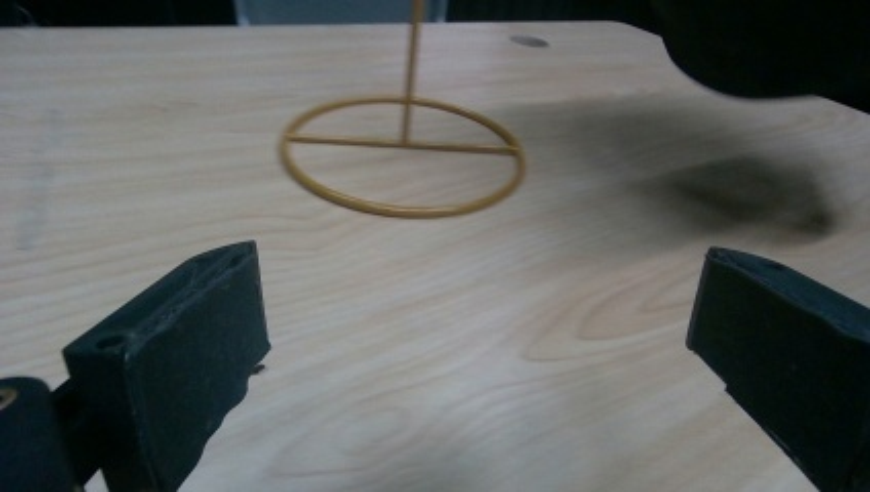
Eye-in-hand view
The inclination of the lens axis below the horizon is 39 degrees.
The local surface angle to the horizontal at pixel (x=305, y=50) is 0 degrees.
